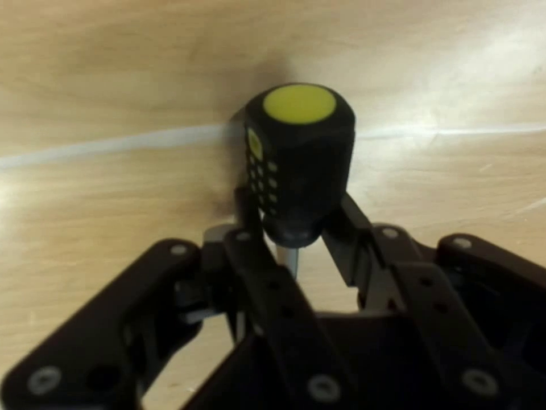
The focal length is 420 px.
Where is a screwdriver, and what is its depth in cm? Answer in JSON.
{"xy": [302, 153], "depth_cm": 12.4}
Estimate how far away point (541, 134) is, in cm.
17.1
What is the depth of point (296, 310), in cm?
9.0
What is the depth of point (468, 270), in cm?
11.9
